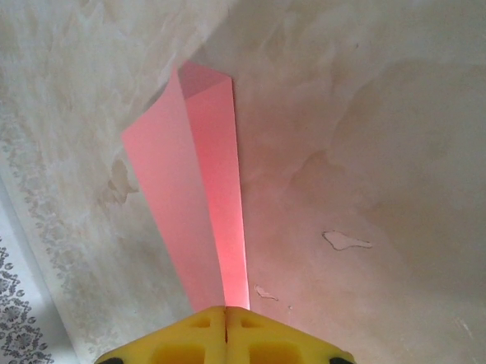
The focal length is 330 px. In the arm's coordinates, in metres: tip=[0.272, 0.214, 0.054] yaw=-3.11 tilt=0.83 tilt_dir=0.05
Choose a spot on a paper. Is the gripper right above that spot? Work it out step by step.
Paper: at (207, 189)
Where the gripper would land: (312, 259)
Error right in the picture ≈ -0.049 m
Error up in the picture ≈ 0.016 m
Picture right, in the arm's axes = (cos(yaw), sin(yaw)) = (cos(-3.11), sin(-3.11)) = (-1.000, -0.032)
Picture up, in the arm's axes = (-sin(yaw), cos(yaw)) = (0.032, -1.000)
Move = error right * picture right + error up * picture up = -0.049 * (-1.000, -0.032) + 0.016 * (0.032, -1.000) = (0.050, -0.014) m
New position = tip + move = (0.272, 0.214) + (0.050, -0.014) = (0.322, 0.200) m
Distance to move = sqrt(0.050^2 + (-0.014)^2) = 0.052 m
Lined up (within 0.02 m)? 0.052 >= 0.02, so no
